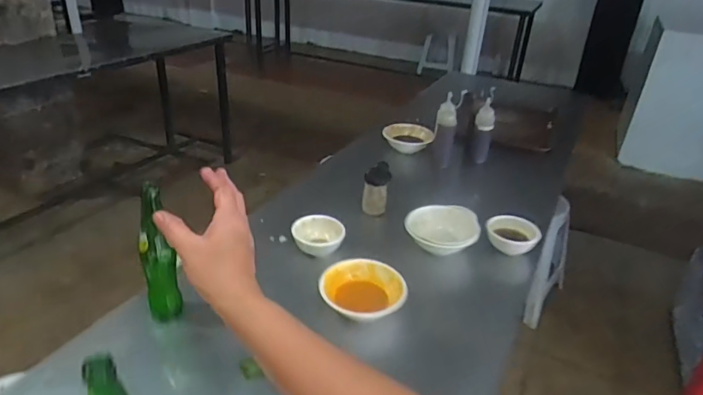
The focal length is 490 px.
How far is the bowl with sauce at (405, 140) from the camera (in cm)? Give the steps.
Edge pixels: (382, 134), (434, 135)
Real size: about 16.0 cm
Size in pixels = sqrt((434 - 382)^2 + (135 - 134)^2) = 52 px
Distance = focal length * real size / size in pixels = 490 * 16.0 / 52 = 150.8 cm
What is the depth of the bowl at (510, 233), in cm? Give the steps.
Edge pixels: (487, 234), (542, 234)
Real size: about 11.7 cm
Size in pixels = 542 - 487 = 55 px
Distance = focal length * real size / size in pixels = 490 * 11.7 / 55 = 104.2 cm
